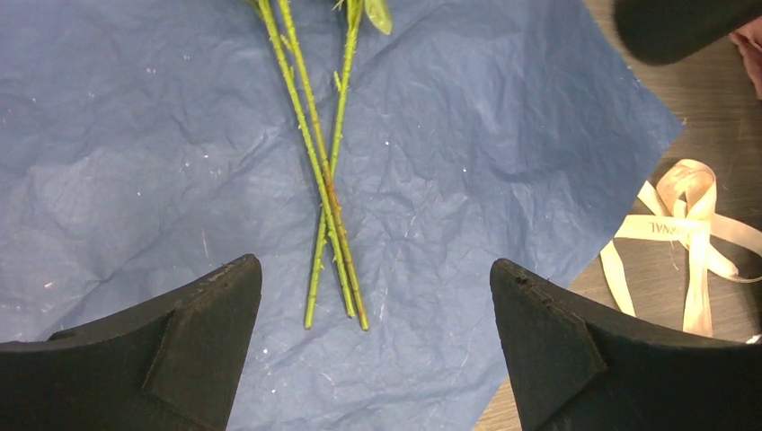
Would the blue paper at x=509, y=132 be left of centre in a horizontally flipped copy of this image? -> Yes.
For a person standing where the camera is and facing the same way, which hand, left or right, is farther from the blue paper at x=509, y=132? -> Left.
